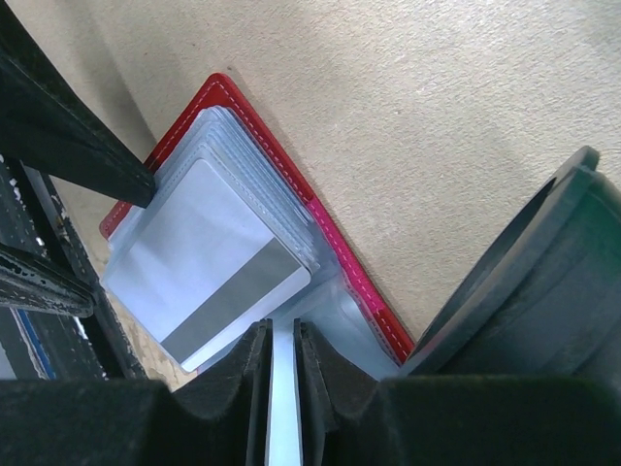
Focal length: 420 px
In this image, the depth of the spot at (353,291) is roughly 14.2 cm.
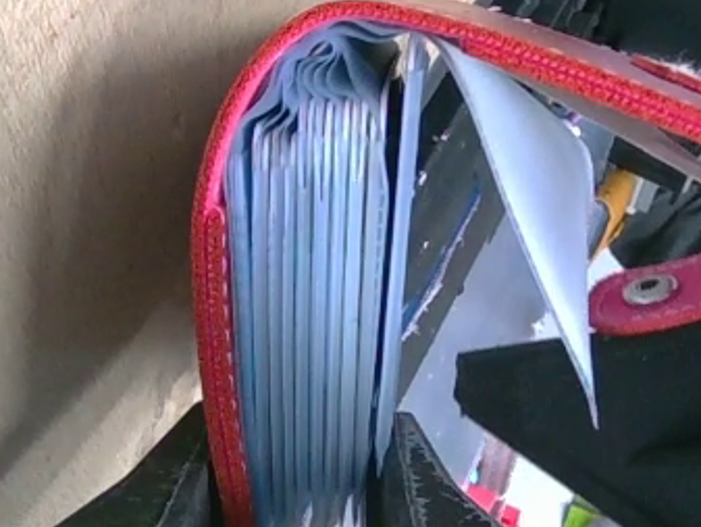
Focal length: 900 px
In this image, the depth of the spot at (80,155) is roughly 12.3 cm.
